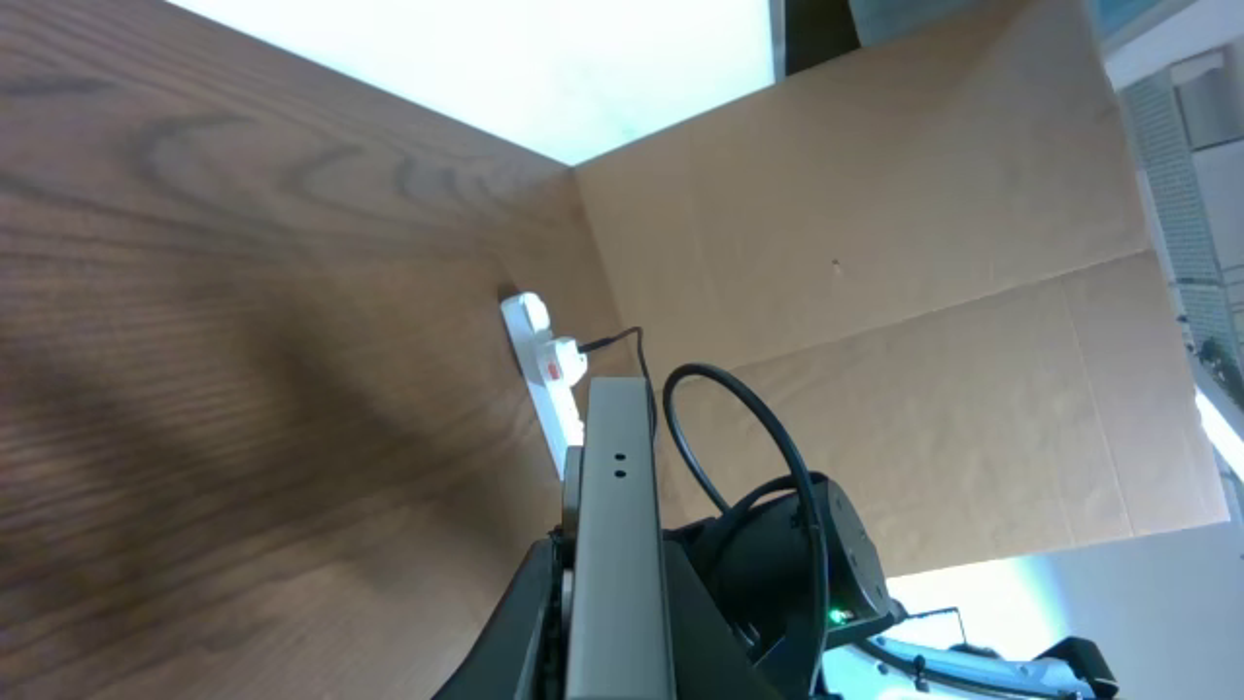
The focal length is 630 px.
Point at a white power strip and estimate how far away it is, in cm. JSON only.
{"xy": [551, 358], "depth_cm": 65.8}
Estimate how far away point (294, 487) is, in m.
0.356
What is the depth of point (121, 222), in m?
0.305
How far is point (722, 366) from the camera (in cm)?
104.5
